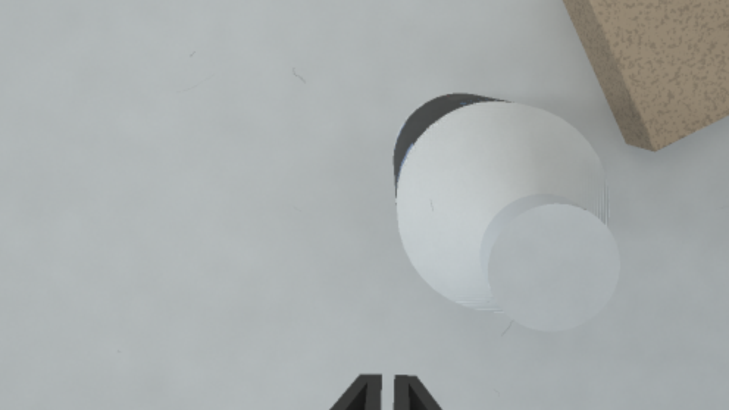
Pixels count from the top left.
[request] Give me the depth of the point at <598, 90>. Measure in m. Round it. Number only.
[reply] 0.35
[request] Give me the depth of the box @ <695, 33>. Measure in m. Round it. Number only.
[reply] 0.30
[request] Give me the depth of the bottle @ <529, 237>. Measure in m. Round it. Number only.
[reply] 0.15
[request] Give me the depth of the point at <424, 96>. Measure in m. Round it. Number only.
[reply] 0.36
